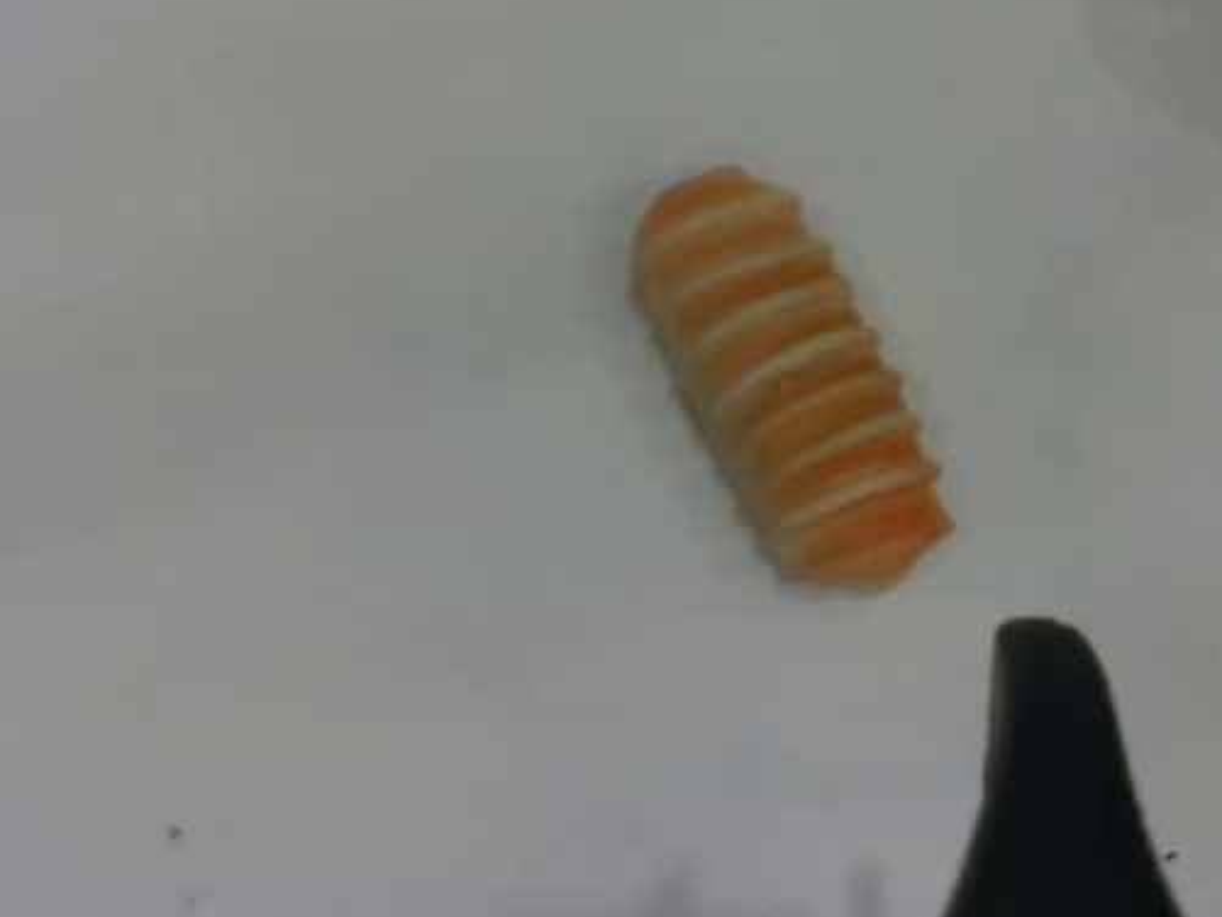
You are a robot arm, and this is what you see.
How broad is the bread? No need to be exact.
7cm
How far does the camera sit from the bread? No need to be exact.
46cm
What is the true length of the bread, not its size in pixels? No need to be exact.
15cm
